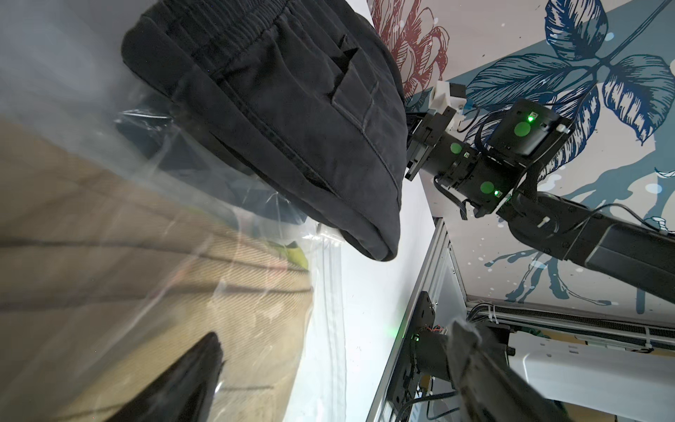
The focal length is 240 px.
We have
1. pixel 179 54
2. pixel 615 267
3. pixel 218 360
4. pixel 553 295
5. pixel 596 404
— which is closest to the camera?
pixel 218 360

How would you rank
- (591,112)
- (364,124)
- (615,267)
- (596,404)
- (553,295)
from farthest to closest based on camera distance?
(553,295) → (591,112) → (596,404) → (615,267) → (364,124)

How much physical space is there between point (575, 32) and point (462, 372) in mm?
511

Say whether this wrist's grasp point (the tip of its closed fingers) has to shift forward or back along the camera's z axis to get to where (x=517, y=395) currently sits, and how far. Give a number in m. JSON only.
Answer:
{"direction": "back", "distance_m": 0.032}

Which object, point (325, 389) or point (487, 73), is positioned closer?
point (325, 389)

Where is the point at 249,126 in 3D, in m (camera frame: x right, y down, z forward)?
(-0.048, -0.041, 0.130)

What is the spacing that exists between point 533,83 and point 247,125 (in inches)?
19.79

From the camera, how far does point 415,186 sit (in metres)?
0.51

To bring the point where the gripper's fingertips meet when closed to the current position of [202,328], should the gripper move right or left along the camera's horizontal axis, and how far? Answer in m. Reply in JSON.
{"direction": "left", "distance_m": 0.060}

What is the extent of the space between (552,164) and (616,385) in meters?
0.34

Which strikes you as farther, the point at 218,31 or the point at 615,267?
the point at 615,267

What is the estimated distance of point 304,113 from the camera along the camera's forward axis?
0.500ft

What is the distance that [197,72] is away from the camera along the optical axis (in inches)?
4.82

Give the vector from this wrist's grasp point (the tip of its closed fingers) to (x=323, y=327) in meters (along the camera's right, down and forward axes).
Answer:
(-0.014, 0.080, 0.176)

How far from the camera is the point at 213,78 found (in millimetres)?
127

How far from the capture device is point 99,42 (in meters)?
0.15

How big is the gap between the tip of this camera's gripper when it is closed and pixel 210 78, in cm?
13.4

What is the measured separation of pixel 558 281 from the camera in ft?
1.82

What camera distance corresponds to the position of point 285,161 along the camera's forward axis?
14.3 cm

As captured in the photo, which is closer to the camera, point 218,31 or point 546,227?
point 218,31

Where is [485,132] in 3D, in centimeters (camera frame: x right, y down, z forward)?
(30.5, -14.0, 48.3)

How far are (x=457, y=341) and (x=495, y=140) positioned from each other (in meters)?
0.28

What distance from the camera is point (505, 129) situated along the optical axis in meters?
0.28

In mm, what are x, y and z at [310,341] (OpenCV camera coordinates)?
(-28, 135, 253)

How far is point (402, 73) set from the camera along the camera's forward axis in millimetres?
507

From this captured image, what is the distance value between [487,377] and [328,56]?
19.8 centimetres

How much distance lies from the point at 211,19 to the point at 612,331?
2.779ft
